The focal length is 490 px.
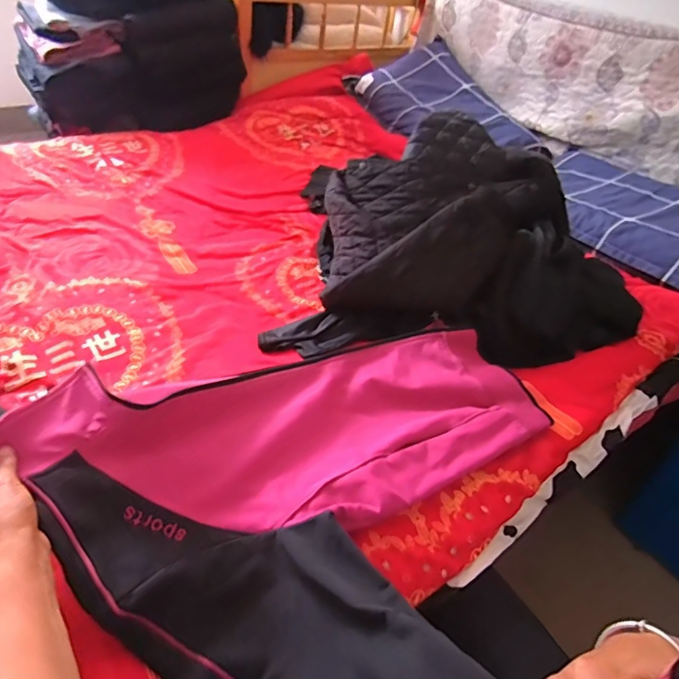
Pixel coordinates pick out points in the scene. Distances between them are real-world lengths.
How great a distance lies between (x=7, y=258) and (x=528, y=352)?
3.029 feet

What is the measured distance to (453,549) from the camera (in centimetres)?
56.4

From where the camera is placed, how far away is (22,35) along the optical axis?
127.7 centimetres

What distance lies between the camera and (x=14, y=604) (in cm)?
34.2

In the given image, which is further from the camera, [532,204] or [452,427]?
[532,204]

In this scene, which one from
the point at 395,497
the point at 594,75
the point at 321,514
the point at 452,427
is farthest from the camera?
the point at 594,75

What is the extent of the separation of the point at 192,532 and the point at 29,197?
90.8 centimetres

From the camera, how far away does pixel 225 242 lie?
1058 mm

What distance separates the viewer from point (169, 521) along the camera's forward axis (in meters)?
0.490

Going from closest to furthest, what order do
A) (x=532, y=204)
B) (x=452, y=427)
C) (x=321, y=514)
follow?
(x=321, y=514)
(x=452, y=427)
(x=532, y=204)

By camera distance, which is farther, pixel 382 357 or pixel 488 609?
pixel 382 357

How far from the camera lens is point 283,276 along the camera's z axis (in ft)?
3.264

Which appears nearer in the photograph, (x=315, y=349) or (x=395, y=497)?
(x=395, y=497)

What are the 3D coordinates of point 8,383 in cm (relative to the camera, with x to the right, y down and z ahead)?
(-48.4, 6.5, 72.3)

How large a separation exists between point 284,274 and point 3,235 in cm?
54.0

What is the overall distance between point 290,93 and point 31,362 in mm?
1136

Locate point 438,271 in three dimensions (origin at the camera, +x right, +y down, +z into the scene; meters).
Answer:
(0.152, -0.104, 0.759)

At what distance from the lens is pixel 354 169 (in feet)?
3.007

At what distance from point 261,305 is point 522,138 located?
3.159ft

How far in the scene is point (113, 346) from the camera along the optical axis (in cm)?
79.1

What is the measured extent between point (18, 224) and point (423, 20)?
1.424 metres

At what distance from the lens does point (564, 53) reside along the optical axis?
1.328m

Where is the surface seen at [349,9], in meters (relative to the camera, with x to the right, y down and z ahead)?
(0.033, -1.031, 1.543)
